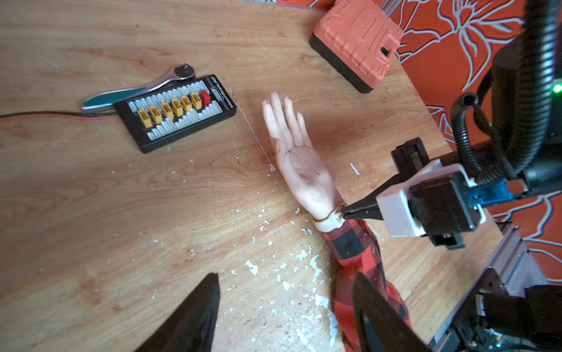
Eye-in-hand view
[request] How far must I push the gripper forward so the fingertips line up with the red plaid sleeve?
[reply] 13.0 cm
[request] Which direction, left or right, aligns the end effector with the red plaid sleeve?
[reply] right
